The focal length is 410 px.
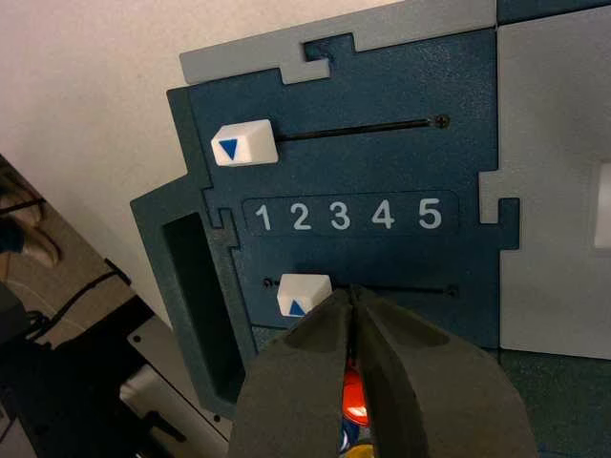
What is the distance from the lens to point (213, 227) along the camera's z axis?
0.16 metres

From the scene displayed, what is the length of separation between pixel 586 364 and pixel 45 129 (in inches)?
14.16

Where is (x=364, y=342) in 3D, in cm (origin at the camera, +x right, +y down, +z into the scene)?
(1.7, 3.3, 11.6)

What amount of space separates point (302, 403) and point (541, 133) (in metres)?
0.09

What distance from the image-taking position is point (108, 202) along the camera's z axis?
314 millimetres

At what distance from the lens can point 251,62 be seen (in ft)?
0.42

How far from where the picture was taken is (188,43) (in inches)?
9.23

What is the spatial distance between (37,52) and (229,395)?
0.861ft

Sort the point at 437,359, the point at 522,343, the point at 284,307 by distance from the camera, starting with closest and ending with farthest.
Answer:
the point at 437,359 < the point at 522,343 < the point at 284,307

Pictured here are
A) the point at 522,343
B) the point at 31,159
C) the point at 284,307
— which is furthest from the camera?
the point at 31,159

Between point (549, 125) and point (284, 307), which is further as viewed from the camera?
point (284, 307)

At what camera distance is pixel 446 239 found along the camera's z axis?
4.94 inches

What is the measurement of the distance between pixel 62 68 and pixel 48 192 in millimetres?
109

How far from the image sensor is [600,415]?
5.00 inches

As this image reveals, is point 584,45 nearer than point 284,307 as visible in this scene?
Yes

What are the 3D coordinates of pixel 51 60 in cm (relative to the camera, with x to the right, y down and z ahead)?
(-17.2, -11.5, 28.2)

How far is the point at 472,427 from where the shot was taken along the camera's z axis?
0.225ft

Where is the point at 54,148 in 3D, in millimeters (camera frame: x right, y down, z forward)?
(-189, -61, 315)

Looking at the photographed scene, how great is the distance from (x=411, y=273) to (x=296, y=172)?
52mm

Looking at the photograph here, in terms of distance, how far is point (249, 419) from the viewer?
0.07 metres

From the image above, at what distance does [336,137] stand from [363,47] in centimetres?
2.7

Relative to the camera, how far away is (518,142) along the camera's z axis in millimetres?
107

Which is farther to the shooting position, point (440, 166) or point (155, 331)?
point (155, 331)
